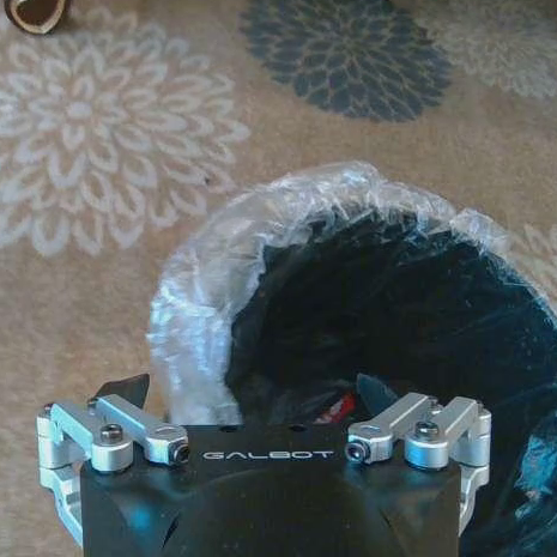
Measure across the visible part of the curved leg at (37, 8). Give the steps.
True size: about 8.6 cm
Opposite edges: (5, 8), (67, 8)
Apparent size = 67 - 5 = 62 px
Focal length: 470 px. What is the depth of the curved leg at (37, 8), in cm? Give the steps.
Depth = focal length * true size / apparent size = 470 * 8.6 / 62 = 65.2 cm
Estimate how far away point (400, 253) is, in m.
0.306
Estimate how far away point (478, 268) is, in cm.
29.7
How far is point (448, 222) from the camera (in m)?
0.294
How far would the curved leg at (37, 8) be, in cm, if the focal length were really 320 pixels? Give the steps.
Depth = focal length * true size / apparent size = 320 * 8.6 / 62 = 44.4 cm
